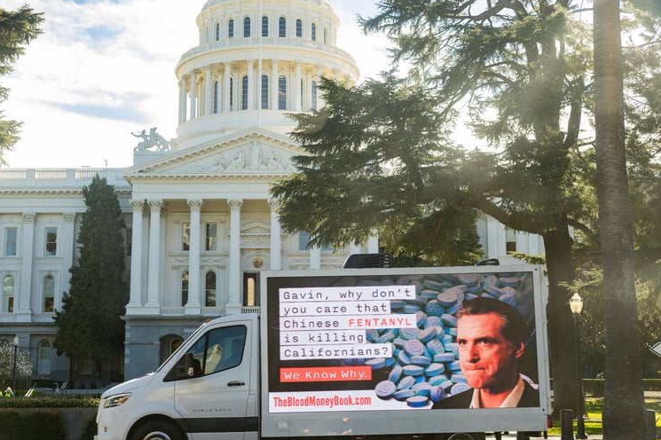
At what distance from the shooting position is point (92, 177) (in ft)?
229

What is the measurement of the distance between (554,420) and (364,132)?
11105 mm

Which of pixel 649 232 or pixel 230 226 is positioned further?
pixel 230 226

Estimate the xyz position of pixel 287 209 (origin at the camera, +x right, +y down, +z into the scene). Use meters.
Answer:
(-1.31, -0.31, 27.27)

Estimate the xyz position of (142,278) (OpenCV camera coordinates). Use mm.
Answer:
(-13415, 4208, 64610)

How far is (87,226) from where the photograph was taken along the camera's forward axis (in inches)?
2575

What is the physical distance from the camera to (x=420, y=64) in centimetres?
2692

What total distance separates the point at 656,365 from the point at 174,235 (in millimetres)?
37067

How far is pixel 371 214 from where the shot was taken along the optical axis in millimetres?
25513

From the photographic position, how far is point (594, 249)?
92.1ft

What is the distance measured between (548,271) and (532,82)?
260 inches

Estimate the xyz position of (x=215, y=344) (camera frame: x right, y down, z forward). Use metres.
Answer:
(-1.85, 2.00, 14.53)

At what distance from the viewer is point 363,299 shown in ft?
46.6

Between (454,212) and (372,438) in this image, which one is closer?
(372,438)

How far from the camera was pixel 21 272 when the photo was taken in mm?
71259

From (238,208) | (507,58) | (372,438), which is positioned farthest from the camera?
(238,208)

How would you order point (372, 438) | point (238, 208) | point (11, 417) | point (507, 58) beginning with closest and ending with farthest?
1. point (372, 438)
2. point (11, 417)
3. point (507, 58)
4. point (238, 208)

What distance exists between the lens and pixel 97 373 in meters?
68.2

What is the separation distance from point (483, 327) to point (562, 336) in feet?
46.9

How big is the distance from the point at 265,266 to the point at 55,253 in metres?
18.1

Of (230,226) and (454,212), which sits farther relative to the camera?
(230,226)

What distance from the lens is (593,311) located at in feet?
83.9

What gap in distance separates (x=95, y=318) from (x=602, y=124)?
2079 inches
